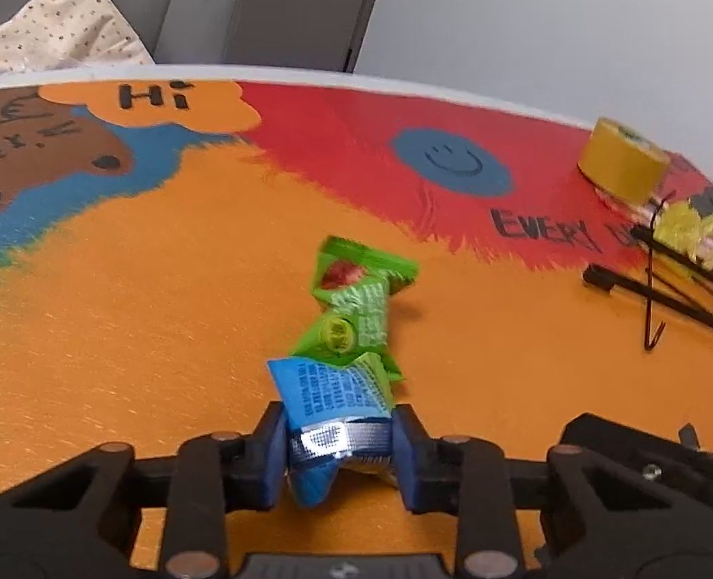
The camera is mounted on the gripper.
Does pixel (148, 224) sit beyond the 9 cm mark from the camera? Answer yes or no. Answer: yes
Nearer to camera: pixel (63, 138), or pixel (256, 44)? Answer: pixel (63, 138)
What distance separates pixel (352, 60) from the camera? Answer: 187.6 cm
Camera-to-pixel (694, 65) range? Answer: 65.8 cm
